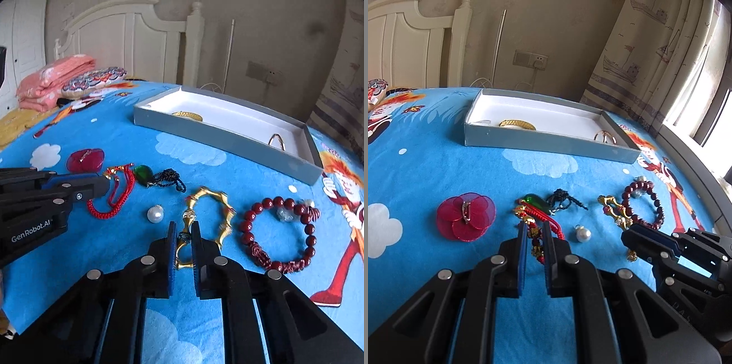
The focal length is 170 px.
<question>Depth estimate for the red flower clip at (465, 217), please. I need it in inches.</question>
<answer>5 in</answer>
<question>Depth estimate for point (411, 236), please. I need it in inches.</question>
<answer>4 in</answer>
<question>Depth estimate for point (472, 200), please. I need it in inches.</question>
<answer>5 in</answer>
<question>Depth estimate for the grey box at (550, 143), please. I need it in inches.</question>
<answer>9 in</answer>
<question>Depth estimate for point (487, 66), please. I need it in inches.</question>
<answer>28 in</answer>
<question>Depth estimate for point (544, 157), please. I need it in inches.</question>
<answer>9 in</answer>
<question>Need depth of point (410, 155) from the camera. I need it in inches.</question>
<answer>7 in</answer>
